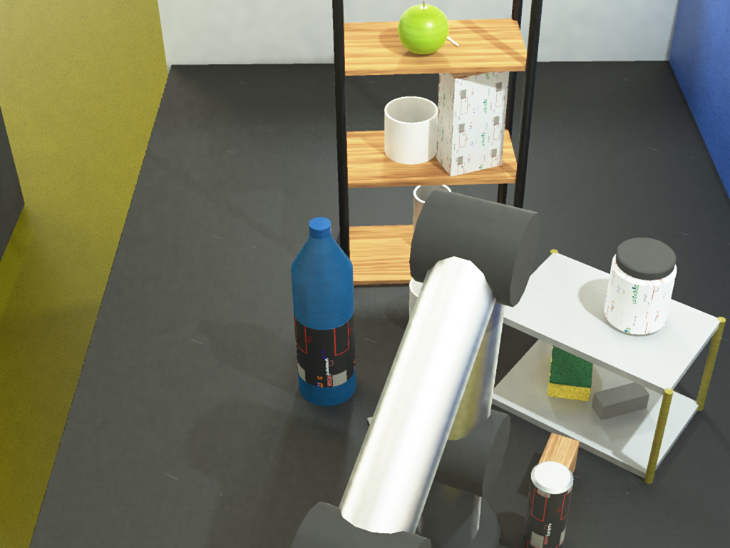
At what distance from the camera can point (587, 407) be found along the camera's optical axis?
1.64 metres

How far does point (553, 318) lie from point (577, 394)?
16.0 cm

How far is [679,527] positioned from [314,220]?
645 millimetres

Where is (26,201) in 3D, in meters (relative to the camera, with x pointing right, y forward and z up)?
(-1.003, 3.250, 0.214)

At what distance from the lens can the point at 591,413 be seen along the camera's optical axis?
5.352 ft

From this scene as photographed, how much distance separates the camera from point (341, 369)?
1.63m

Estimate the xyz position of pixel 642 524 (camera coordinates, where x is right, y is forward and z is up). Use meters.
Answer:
(0.376, 1.486, -0.339)

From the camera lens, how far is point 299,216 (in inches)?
80.58

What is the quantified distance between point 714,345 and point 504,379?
0.32 m

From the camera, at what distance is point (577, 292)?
5.216ft

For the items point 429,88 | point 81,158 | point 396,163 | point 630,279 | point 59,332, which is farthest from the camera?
point 81,158

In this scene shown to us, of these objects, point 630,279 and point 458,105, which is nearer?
point 630,279

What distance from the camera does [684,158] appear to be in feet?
7.17

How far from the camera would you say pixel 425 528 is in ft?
4.63

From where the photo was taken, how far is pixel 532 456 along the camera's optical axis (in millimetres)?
1583

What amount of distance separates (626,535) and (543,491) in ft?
0.60

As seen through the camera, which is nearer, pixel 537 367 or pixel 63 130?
pixel 537 367

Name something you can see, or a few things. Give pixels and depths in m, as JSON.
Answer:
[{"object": "sponge", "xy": [569, 376], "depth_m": 1.644}, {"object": "bottle", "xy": [324, 317], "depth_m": 1.553}]
